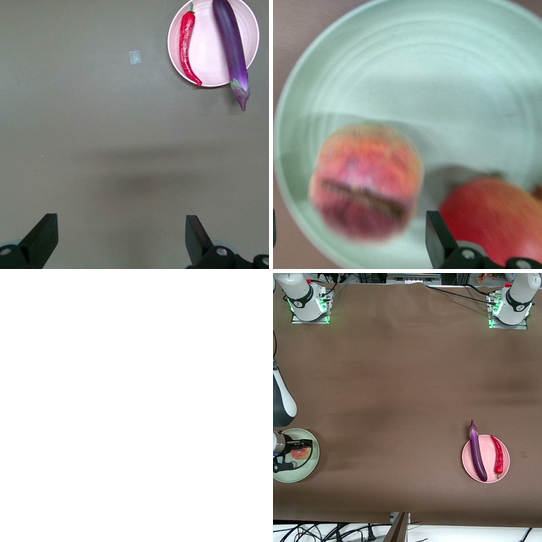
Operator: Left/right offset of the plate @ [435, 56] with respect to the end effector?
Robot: 0.060 metres right
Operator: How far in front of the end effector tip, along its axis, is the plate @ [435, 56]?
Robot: 0.039 metres
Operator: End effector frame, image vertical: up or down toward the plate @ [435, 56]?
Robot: up
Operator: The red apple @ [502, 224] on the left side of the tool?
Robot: no
